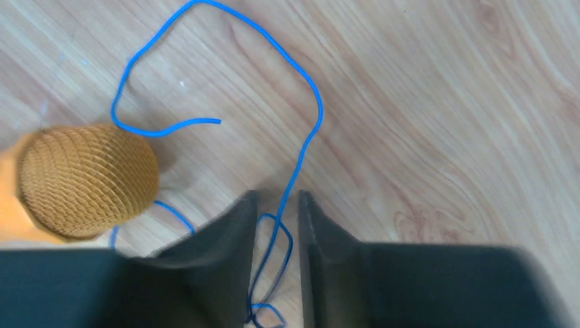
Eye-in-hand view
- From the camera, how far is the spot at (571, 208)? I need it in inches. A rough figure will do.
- It's roughly 6 in from the lens.
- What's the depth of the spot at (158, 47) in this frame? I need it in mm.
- It's 128 mm away.
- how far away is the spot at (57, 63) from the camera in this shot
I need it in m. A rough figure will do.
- Estimated at 0.13 m.
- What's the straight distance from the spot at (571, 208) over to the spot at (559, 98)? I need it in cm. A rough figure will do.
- Somewhere around 6 cm.
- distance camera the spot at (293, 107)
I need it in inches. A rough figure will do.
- Roughly 5 in from the viewpoint.
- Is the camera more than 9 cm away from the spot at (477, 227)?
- Yes.
